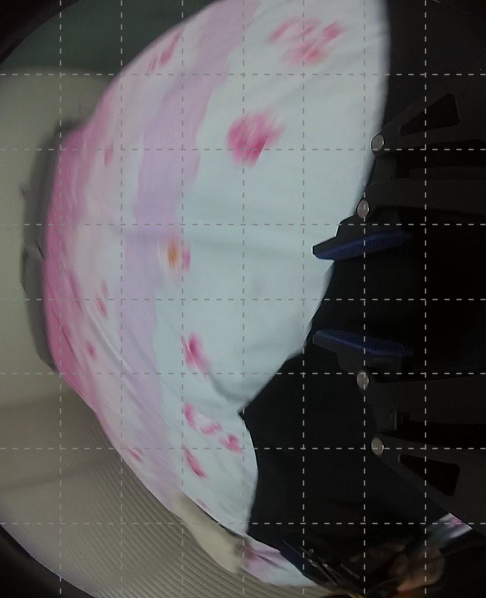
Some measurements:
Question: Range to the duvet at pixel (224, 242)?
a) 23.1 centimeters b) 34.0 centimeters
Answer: a

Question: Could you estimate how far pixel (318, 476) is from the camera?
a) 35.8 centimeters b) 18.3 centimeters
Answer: b

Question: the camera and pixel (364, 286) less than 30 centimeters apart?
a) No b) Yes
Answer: b

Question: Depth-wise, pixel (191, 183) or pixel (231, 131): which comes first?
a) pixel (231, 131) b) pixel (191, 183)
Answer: a

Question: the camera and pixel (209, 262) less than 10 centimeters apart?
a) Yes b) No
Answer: b

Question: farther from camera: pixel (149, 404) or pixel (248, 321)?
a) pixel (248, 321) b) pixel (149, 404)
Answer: b

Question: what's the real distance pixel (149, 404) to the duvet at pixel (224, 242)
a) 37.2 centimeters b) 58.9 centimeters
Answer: a

